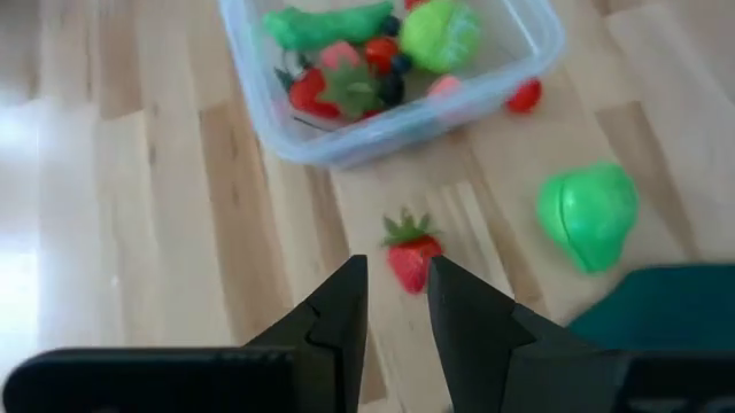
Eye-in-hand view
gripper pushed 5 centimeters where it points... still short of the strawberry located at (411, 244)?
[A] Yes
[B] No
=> A
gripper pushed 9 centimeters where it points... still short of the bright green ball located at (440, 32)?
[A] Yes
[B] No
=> A
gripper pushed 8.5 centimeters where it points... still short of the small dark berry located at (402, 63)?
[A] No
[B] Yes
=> B
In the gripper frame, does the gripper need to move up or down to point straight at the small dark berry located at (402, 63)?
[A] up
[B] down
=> A
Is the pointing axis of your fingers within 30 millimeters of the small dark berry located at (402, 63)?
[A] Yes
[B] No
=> B
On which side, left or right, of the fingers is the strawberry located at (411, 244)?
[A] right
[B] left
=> A
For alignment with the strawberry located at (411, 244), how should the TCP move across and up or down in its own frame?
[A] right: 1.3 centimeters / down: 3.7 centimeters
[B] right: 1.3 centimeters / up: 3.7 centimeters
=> A
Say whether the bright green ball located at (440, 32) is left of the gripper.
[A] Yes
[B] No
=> B
